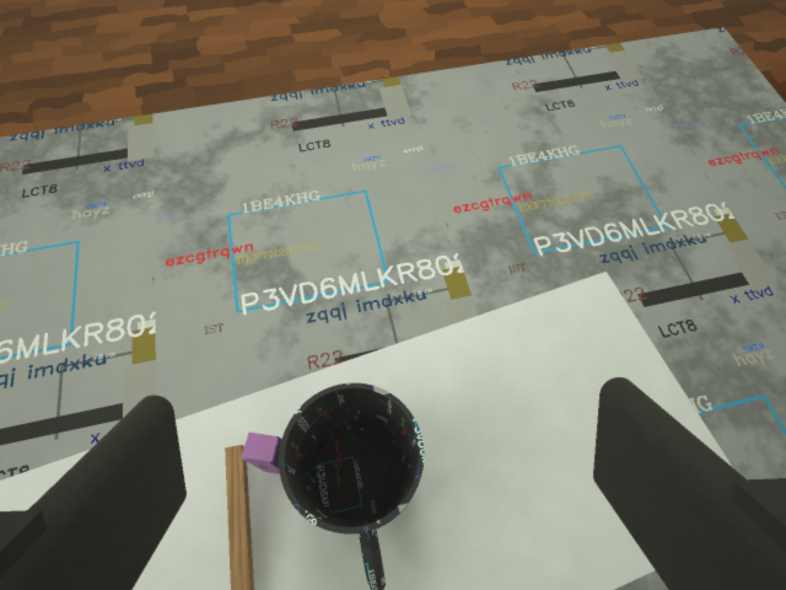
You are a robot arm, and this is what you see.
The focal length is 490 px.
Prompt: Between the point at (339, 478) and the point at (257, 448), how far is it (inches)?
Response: 3.2 inches

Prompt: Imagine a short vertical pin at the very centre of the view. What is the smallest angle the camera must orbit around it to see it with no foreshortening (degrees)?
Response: 63°

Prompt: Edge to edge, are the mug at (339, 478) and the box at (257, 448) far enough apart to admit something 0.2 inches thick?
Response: Yes

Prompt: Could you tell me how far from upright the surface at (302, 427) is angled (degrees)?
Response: 2°

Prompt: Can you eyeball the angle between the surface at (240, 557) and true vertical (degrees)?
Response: 90°

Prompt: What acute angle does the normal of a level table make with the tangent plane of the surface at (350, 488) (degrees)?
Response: 90°

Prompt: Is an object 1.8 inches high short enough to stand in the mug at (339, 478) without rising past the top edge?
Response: Yes

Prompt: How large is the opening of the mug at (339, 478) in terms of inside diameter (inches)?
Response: 3.2 inches

